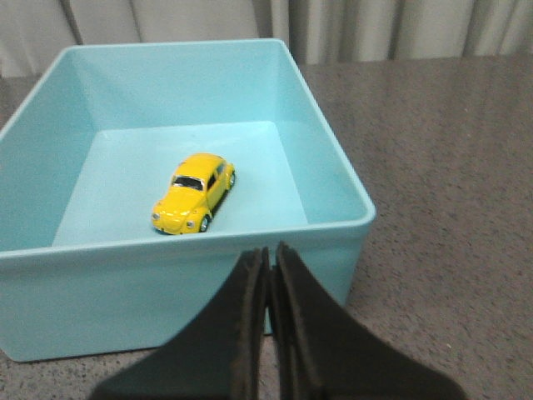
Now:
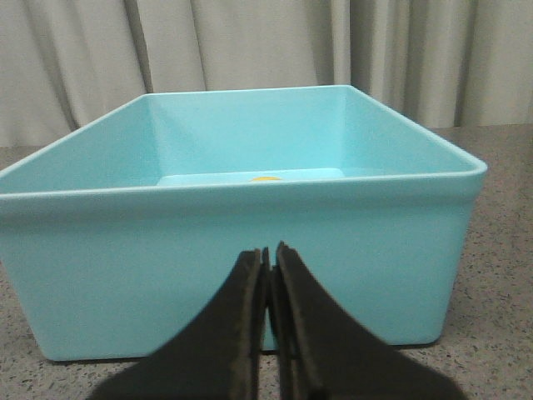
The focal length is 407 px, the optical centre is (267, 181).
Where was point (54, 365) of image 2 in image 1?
[20, 364]
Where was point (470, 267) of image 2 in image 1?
[374, 242]
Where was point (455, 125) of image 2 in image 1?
[389, 57]
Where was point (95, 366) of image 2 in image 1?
[56, 363]
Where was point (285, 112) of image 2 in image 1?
[219, 66]
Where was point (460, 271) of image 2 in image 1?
[365, 247]
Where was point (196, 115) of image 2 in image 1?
[126, 69]
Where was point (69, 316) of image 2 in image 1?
[28, 336]
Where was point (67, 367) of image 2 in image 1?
[31, 365]
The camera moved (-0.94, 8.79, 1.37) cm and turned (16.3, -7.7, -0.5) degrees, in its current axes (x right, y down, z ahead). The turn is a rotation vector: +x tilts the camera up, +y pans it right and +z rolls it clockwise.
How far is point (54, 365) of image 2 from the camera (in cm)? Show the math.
In image 1: (20, 364)
Lens distortion: small
Corrected for the turn = (20, 364) rotated by (-16.3, 7.7, 0.5) degrees = (50, 504)
Shift in y = 504 - 365 = 139 px
Pixels from centre = 504 - 181 = 323 px
Depth = (focal length * move down - pixels from centre * move ahead) / shift = (407 * 8.79 - 323 * 1.37) / 139 = (3577.53 - 442.51) / 139 = 3135.02 / 139 = 22.6 cm
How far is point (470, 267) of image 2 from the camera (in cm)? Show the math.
In image 1: (374, 242)
Lens distortion: small
Corrected for the turn = (374, 242) rotated by (-16.3, 7.7, 0.5) degrees = (447, 377)
Shift in y = 377 - 267 = 110 px
Pixels from centre = 377 - 181 = 196 px
Depth = (focal length * move down - pixels from centre * move ahead) / shift = (407 * 8.79 - 196 * 1.37) / 110 = (3577.53 - 268.52) / 110 = 3309.01 / 110 = 30.1 cm
